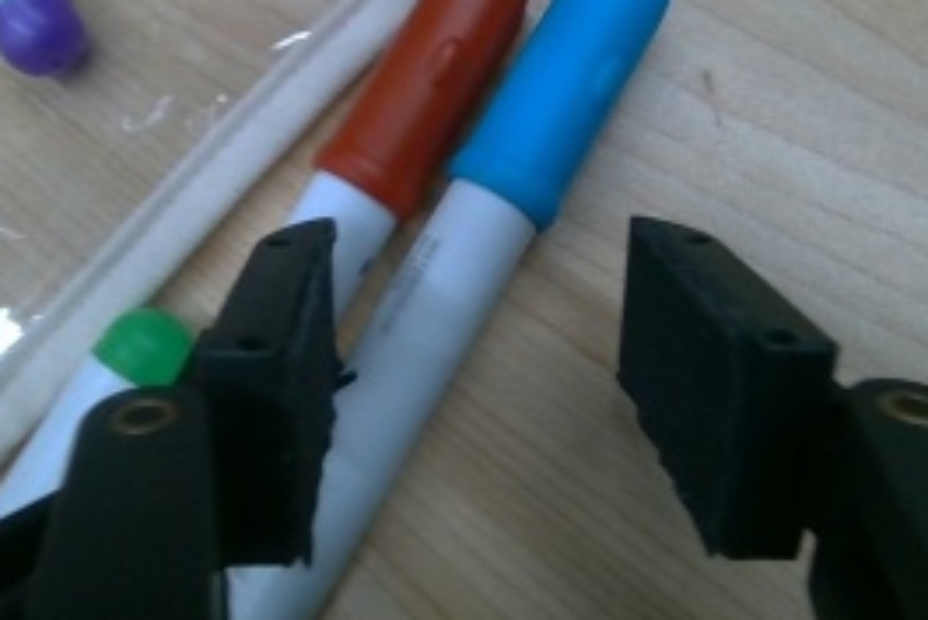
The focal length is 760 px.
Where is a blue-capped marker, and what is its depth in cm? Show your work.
Position in the image: (516, 162)
Opposite edges: (400, 267), (489, 316)
Size in pixels = sqrt((489 - 400)^2 + (316 - 267)^2) = 102 px
True size ≈ 1.4 cm
Depth = focal length * true size / size in pixels = 760 * 1.4 / 102 = 10.4 cm
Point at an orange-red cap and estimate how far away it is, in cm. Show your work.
Position in the image: (435, 71)
Opposite edges: (397, 41), (480, 92)
Size in pixels = sqrt((480 - 397)^2 + (92 - 41)^2) = 97 px
True size ≈ 1.5 cm
Depth = focal length * true size / size in pixels = 760 * 1.5 / 97 = 11.8 cm
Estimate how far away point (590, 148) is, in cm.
11.4
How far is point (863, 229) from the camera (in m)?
0.12
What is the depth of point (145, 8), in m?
0.14
